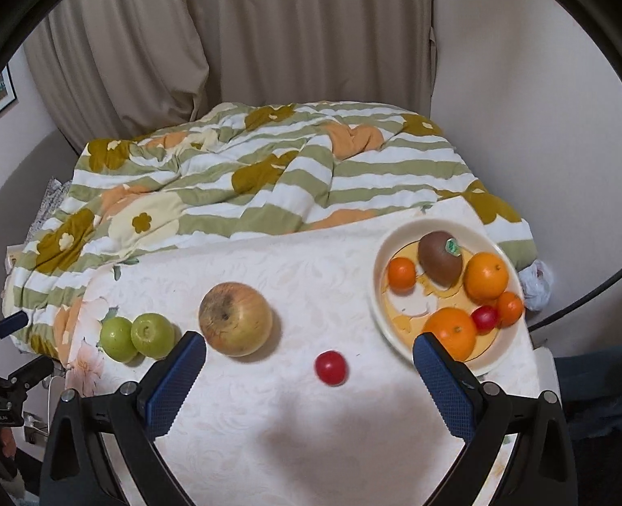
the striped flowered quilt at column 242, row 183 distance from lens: 66.1 centimetres
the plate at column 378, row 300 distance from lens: 23.9 centimetres
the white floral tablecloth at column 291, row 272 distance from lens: 29.7 centimetres
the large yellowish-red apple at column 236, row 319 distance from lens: 20.4 centimetres
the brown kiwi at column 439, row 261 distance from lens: 24.8 centimetres
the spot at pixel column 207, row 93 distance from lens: 100.9 centimetres
